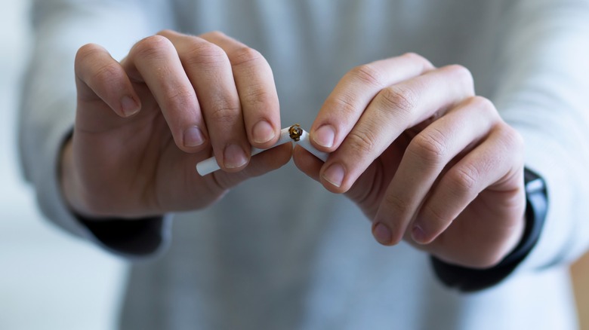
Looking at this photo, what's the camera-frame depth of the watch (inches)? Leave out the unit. 23.2
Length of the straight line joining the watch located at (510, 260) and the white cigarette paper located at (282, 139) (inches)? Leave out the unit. 7.9
